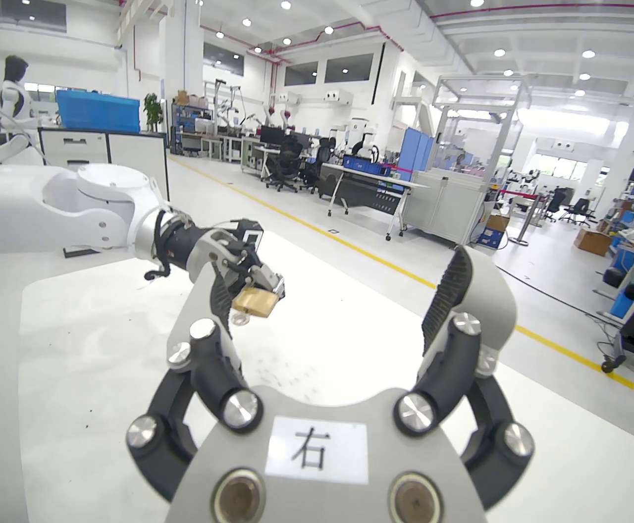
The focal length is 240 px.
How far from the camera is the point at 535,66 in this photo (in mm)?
4271

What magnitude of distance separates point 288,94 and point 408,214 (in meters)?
5.050

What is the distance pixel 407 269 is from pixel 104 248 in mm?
2155

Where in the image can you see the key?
(242, 320)

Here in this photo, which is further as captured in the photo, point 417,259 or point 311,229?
point 311,229

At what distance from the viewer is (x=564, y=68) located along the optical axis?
13.139ft

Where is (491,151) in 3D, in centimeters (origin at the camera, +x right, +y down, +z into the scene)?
(187.7, -108.1, 260.6)

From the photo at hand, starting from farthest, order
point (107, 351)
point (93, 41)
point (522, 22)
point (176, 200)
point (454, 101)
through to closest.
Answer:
1. point (93, 41)
2. point (522, 22)
3. point (176, 200)
4. point (454, 101)
5. point (107, 351)

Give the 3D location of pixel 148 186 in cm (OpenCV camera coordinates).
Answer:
(-22.2, -7.9, 29.1)

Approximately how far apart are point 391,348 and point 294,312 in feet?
0.620

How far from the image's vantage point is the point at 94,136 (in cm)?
132.0

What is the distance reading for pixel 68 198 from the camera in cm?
25.3

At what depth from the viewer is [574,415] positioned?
1.082 feet

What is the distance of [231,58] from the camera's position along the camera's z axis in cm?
548.5

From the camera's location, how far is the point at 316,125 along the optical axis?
5.936 metres

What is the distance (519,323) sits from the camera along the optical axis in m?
1.654

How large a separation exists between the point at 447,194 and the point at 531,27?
3540mm

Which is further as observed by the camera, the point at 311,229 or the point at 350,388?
the point at 311,229
